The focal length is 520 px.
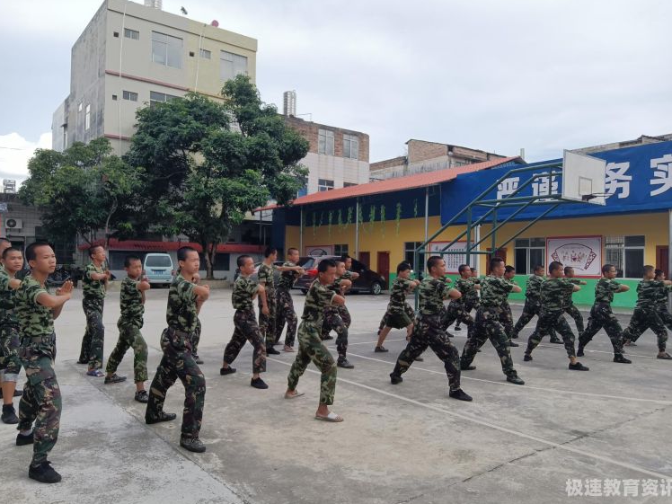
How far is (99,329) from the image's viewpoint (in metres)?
6.44

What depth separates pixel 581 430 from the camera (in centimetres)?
478

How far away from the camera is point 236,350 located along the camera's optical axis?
21.8 feet

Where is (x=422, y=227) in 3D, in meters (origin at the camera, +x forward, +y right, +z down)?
(22.55, 3.77, -1.06)

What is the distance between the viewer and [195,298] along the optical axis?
4271 millimetres

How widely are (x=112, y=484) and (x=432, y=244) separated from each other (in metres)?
19.9

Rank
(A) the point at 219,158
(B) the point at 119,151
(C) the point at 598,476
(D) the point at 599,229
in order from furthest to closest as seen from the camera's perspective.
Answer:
1. (B) the point at 119,151
2. (A) the point at 219,158
3. (D) the point at 599,229
4. (C) the point at 598,476

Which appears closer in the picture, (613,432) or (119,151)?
(613,432)

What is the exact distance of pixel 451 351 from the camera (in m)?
5.72

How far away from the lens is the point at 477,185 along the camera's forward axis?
19495 millimetres

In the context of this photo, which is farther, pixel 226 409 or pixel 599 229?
pixel 599 229

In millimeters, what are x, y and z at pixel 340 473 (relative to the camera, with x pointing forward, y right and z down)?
(3709, 35, 1595)

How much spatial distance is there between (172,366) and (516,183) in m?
16.3

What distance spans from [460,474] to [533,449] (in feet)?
2.93

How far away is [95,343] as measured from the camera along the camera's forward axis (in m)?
6.45

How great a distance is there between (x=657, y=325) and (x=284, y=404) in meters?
6.47

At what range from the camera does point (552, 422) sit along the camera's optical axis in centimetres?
501

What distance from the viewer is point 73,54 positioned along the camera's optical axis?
32.7 m

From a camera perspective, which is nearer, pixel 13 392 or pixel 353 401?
pixel 13 392

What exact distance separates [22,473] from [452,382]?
4.14 metres

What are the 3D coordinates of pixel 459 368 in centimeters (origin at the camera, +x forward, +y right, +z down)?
(572, 136, 129)

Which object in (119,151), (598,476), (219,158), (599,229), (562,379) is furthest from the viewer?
(119,151)

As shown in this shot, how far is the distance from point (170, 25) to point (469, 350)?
29039 millimetres
